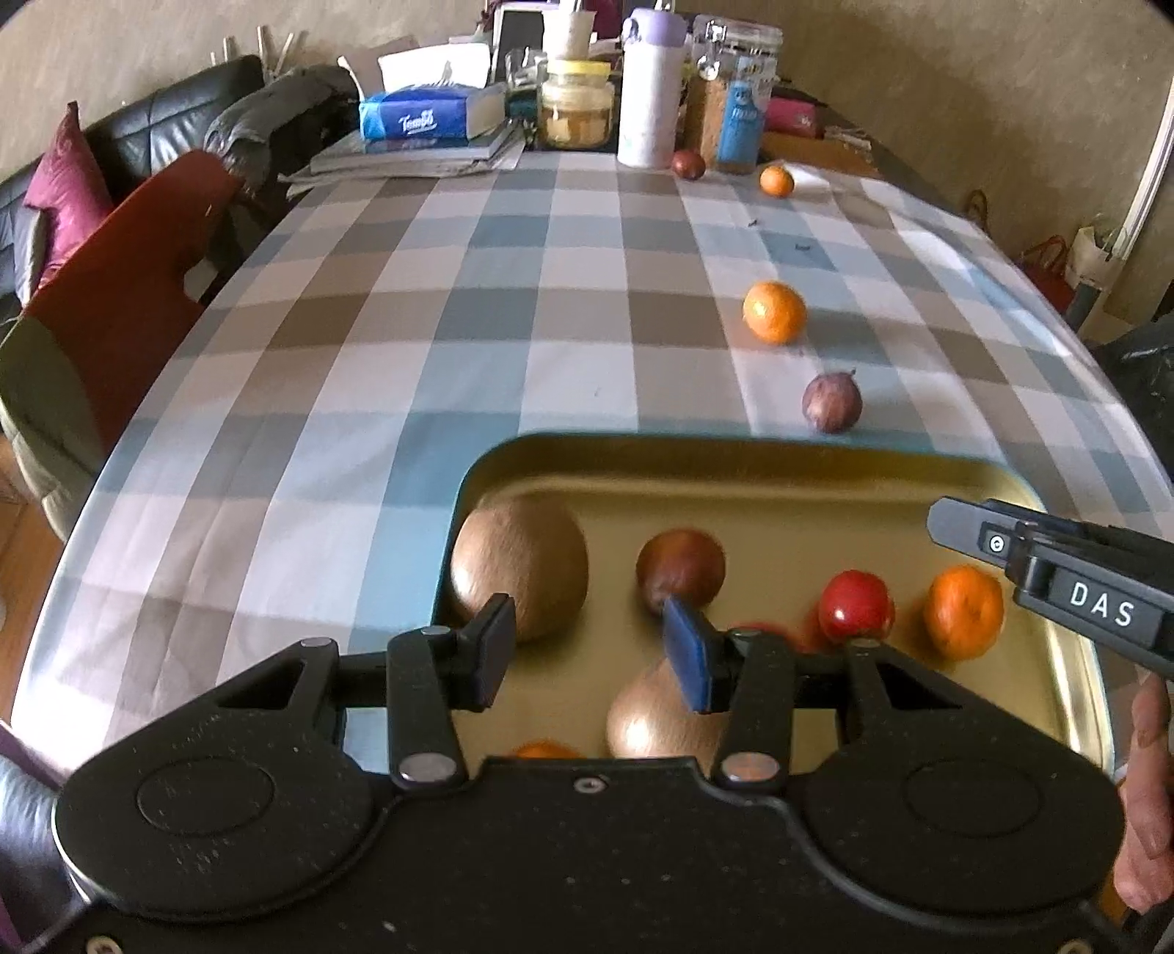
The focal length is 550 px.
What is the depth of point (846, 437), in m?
0.300
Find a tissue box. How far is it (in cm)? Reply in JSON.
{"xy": [423, 118], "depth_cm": 54.0}
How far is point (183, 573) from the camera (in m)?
0.223
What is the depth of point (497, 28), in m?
0.724
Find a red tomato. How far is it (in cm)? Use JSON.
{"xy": [855, 606], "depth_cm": 20.2}
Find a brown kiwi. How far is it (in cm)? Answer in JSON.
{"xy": [518, 569], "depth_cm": 19.2}
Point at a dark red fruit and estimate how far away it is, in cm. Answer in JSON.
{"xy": [679, 569], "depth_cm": 20.8}
